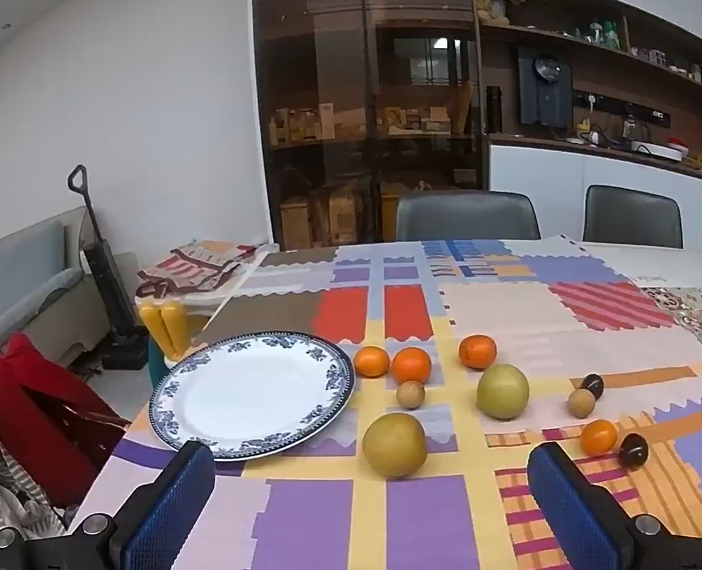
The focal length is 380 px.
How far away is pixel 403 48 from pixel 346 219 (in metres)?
0.775

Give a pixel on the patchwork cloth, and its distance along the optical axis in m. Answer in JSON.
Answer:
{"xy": [314, 535], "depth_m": 0.217}

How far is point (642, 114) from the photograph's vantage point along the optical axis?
1.393 meters

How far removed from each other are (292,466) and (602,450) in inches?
10.12

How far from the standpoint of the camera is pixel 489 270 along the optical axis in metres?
0.659

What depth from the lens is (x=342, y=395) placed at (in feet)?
1.112

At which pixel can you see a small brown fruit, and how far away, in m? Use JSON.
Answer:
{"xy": [411, 394], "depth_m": 0.326}

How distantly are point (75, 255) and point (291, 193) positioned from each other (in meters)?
1.306

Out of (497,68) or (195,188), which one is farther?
(195,188)

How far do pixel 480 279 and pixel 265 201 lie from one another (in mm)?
1034

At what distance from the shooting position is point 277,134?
1.412 metres

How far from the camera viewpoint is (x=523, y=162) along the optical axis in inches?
48.31

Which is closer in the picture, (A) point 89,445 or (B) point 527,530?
(B) point 527,530

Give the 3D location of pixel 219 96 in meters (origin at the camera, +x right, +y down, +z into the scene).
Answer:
(-0.620, -0.907, 1.566)

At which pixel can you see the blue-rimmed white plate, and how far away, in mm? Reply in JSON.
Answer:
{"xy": [252, 393], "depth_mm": 369}

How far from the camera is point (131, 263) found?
1.880 metres

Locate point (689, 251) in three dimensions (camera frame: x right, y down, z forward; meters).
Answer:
(0.977, -0.144, 0.780)

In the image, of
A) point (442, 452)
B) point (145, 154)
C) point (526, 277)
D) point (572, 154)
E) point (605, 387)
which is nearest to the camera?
point (442, 452)

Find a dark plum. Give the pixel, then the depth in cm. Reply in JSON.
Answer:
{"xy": [594, 387], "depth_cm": 30.3}

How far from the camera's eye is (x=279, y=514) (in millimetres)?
235

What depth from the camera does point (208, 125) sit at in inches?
63.75
